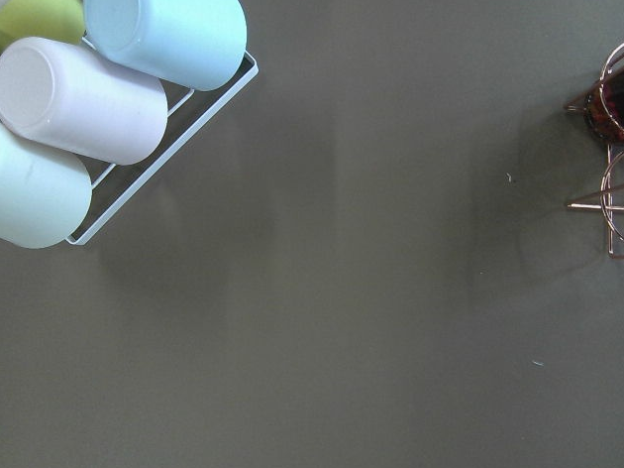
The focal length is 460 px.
From where this photo was taken, how far away is the spot at (x=409, y=69)? Report lengths in cm. Tell me briefly.
Relative to the camera, the spot at (x=409, y=69) sits at a depth of 42.0 cm.
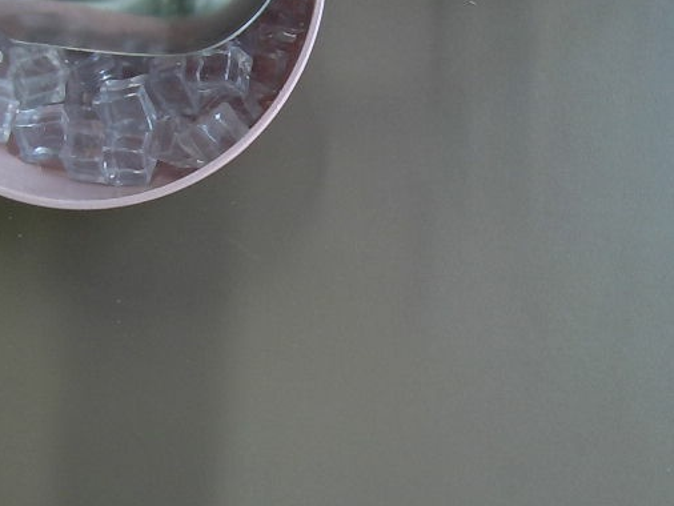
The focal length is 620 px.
From where this photo was taken, how far away is the spot at (x=185, y=452)? Report lengths in cm. Tell me briefly.
Relative to the camera, the spot at (x=185, y=452) sits at a depth of 34.4 cm.
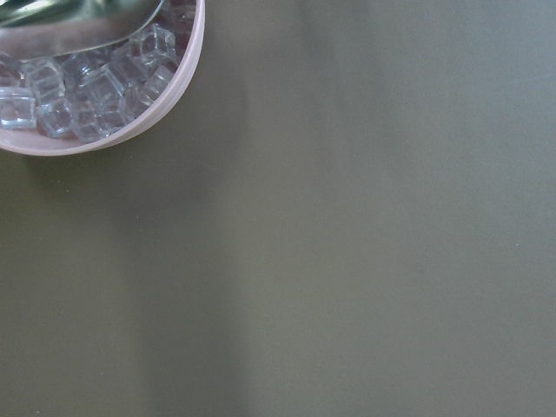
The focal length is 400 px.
From where this photo was taken, how far away is the spot at (x=473, y=153)? Report lengths in cm. Tell me briefly.
Relative to the camera, the spot at (x=473, y=153) sits at a depth of 33.4 cm.
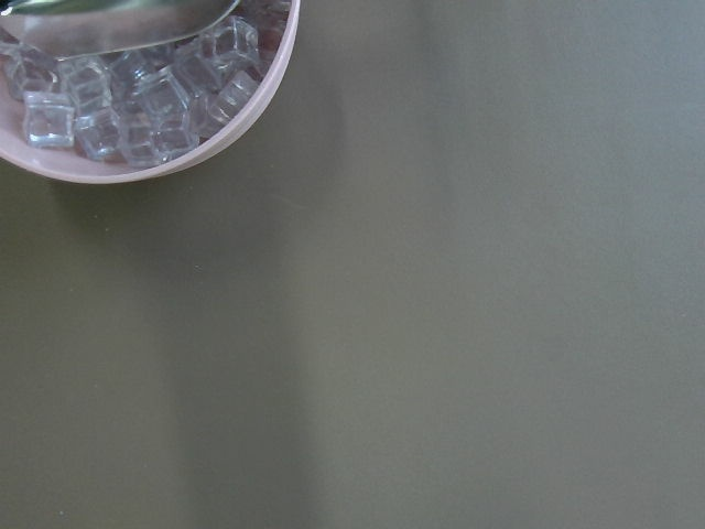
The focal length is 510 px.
From where this photo was taken, how far away is the spot at (x=418, y=195)? Report lengths in cm. Tell me briefly.
Relative to the camera, the spot at (x=418, y=195) sits at a depth of 33.7 cm.
